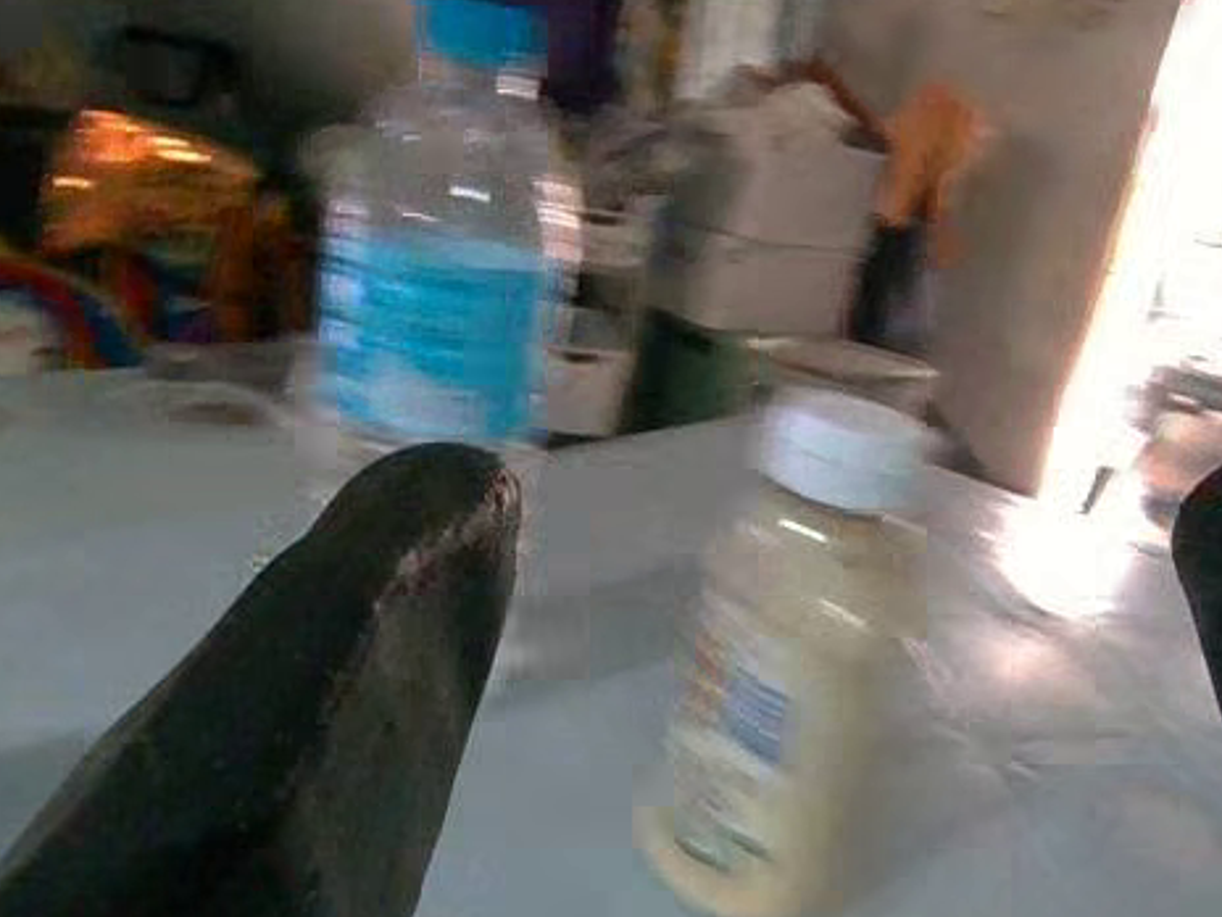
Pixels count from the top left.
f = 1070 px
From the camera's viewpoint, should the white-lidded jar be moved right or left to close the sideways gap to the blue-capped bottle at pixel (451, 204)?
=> Left.
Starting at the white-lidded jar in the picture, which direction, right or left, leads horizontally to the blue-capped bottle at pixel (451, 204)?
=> Left.
